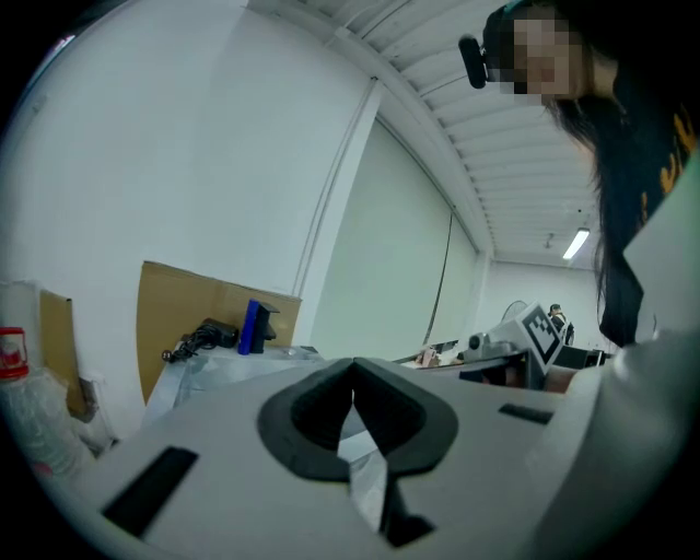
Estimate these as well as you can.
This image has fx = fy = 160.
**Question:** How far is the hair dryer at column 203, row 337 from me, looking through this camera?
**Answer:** The hair dryer at column 203, row 337 appears at a camera distance of 0.363 m.

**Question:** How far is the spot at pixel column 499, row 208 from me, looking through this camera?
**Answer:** The spot at pixel column 499, row 208 appears at a camera distance of 1.971 m.

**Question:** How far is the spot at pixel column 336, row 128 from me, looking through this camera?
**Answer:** The spot at pixel column 336, row 128 appears at a camera distance of 0.698 m.

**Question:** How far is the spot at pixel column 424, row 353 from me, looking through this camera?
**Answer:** The spot at pixel column 424, row 353 appears at a camera distance of 1.772 m.

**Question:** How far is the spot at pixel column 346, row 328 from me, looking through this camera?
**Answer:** The spot at pixel column 346, row 328 appears at a camera distance of 1.064 m.

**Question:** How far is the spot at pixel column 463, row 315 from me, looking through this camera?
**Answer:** The spot at pixel column 463, row 315 appears at a camera distance of 2.709 m.

